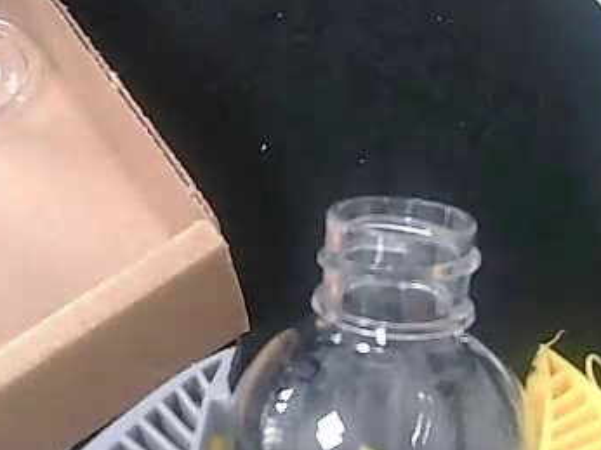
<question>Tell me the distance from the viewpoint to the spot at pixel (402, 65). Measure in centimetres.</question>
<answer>roughly 26 cm</answer>
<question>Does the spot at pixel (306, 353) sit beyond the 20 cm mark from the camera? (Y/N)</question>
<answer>N</answer>
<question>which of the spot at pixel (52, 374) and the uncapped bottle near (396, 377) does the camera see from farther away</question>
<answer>the spot at pixel (52, 374)</answer>
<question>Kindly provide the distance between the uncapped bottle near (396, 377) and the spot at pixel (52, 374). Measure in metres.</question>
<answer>roughly 0.08 m</answer>
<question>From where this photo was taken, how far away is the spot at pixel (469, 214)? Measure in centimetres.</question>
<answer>roughly 23 cm</answer>
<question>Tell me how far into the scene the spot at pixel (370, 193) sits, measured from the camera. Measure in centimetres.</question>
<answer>roughly 23 cm</answer>
